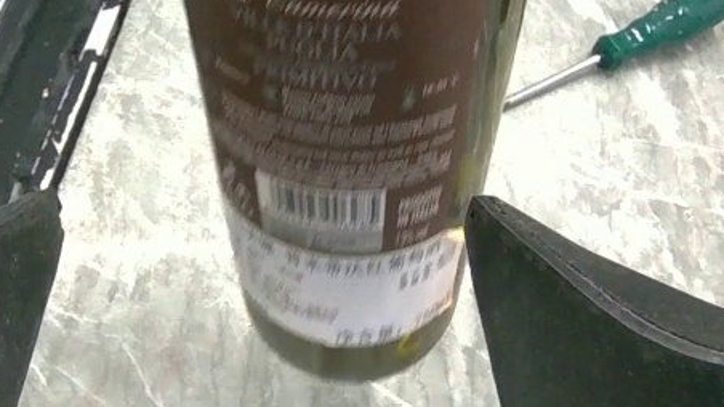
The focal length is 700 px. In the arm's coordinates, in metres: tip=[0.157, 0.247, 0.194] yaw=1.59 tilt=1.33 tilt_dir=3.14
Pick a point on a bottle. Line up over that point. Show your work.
Bottle: at (348, 66)
Going straight down, the gripper lands at: (255, 254)
Offset right in the picture ≈ 0.014 m
Offset up in the picture ≈ 0.016 m
Picture right, in the arm's axes = (cos(yaw), sin(yaw)) = (cos(1.59), sin(1.59)) = (-0.019, 1.000)
Picture up, in the arm's axes = (-sin(yaw), cos(yaw)) = (-1.000, -0.019)
Move = offset right × picture right + offset up × picture up = 0.014 × (-0.019, 1.000) + 0.016 × (-1.000, -0.019) = (-0.016, 0.014) m
Goal = tip + move = (0.157, 0.247) + (-0.016, 0.014) = (0.141, 0.261) m
Length of the move = √((-0.016)² + 0.014²) = 0.021 m
Already lined up (within 0.02 m)? 0.021 ≥ 0.02, so no
